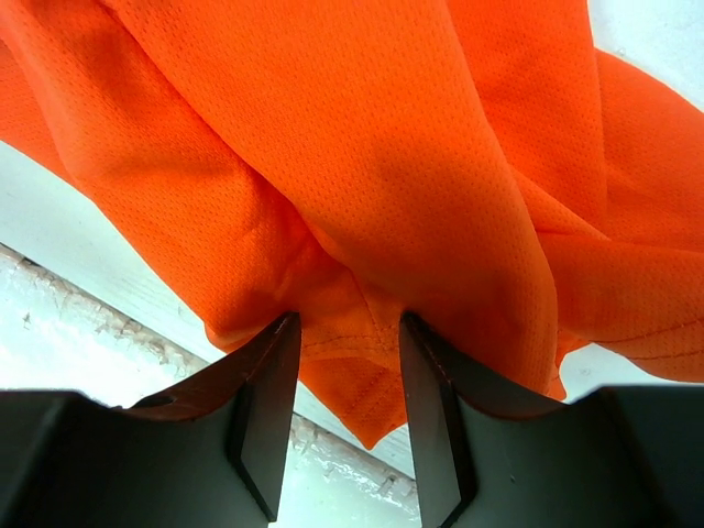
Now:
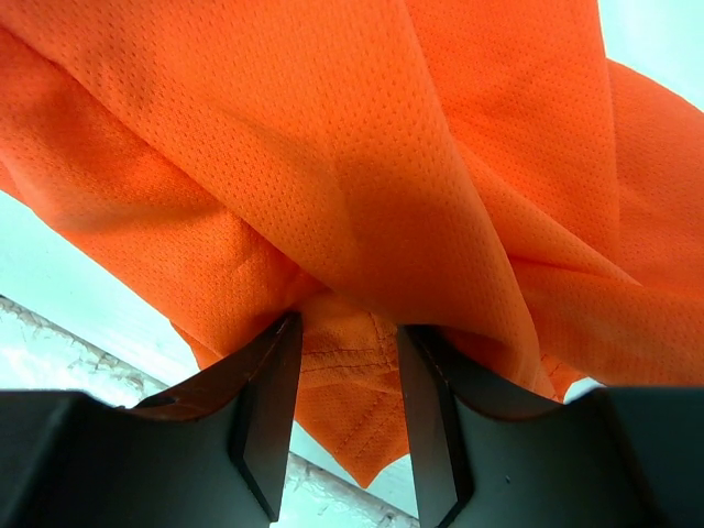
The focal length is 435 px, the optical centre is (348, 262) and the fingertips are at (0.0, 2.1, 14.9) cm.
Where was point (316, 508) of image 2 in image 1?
[322, 470]
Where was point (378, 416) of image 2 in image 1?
[384, 383]
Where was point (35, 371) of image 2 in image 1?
[65, 336]
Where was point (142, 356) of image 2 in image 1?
[164, 322]
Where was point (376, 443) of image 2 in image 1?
[381, 408]
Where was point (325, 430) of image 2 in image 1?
[333, 396]
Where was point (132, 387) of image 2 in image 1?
[154, 352]
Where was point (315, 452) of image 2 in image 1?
[323, 416]
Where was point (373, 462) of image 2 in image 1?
[378, 426]
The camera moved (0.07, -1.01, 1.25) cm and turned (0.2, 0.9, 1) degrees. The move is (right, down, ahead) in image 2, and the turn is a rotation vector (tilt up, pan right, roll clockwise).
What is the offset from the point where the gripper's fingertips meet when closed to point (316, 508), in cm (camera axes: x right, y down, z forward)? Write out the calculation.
In image 1: (322, 470)
Lens distortion: small
With the camera's turn undone = (322, 470) rotated by (-0.2, -0.9, -1) degrees = (319, 473)
Parallax in y = 473 - 508 = -35 px
Pixels from centre = 473 - 262 = 211 px
Depth = (focal length * move down - pixels from centre * move ahead) / parallax = (435 * (-1.01) - 211 * 1.25) / (-35) = (-439.35 - 263.75) / (-35) = -703.1 / (-35) = 20.1 cm
Right of the camera = (x - centre x) * depth / focal length = (316 - 348) * 20.1 / 435 = -1.5 cm
Down from the camera = (y - centre y) * depth / focal length = (508 - 262) * 20.1 / 435 = 11.4 cm
From the fingertips = (right, down, depth) - fingertips = (-1.5, 11.4, 20.1) - (0.0, 2.1, 14.9) = (-1.5, 9.3, 5.2) cm
If I closed now, would that point be between the fingertips? no
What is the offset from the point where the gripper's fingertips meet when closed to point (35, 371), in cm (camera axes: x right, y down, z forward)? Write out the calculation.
In image 1: (65, 336)
Lens distortion: small
With the camera's turn undone = (65, 336) rotated by (-0.2, -0.9, -1) degrees = (56, 343)
Parallax in y = 343 - 371 = -28 px
Pixels from centre = 343 - 262 = 81 px
Depth = (focal length * move down - pixels from centre * move ahead) / parallax = (435 * (-1.01) - 81 * 1.25) / (-28) = (-439.35 - 101.25) / (-28) = -540.6 / (-28) = 19.3 cm
Right of the camera ~ -14.1 cm
Down from the camera ~ 4.9 cm
From the fingertips = (right, down, depth) - fingertips = (-14.1, 4.9, 19.3) - (0.0, 2.1, 14.9) = (-14.1, 2.8, 4.4) cm
If I closed now, would that point be between the fingertips? no
